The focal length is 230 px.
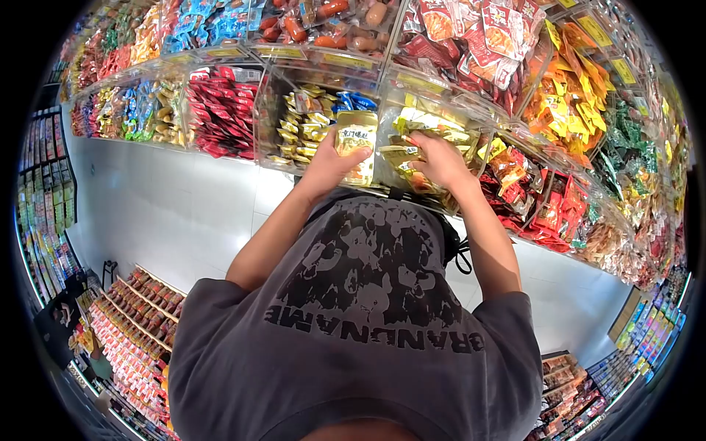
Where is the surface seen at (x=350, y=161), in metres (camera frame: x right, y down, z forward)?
(-0.012, -0.097, 0.359)

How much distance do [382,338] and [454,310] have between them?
0.297 feet

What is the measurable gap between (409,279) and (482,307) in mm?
148

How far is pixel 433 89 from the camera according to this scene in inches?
12.41

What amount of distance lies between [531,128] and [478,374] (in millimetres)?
385

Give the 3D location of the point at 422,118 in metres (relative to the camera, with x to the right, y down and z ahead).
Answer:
(0.156, -0.244, 0.483)

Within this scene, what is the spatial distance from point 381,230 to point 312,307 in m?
0.19

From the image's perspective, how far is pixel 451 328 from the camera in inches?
7.79

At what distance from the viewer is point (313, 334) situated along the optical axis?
0.18 m

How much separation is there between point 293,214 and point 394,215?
171 millimetres

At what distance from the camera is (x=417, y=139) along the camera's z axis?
0.41m

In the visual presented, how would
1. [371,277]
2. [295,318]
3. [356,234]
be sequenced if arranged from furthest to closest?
[356,234] → [371,277] → [295,318]

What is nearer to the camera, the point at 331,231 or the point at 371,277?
the point at 371,277

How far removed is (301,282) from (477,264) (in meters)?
0.31

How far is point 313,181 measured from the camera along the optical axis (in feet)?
1.14

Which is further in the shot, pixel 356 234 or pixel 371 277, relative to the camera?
pixel 356 234

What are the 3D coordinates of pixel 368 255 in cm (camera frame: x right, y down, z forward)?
(1.4, 4.6, 30.0)

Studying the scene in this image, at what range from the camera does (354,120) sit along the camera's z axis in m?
0.34

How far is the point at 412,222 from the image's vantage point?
420 mm

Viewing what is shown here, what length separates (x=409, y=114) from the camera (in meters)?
0.48

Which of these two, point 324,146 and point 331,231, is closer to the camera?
point 331,231

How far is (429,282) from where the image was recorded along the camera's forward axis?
10.37 inches

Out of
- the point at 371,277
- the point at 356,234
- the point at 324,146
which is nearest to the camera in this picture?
the point at 371,277
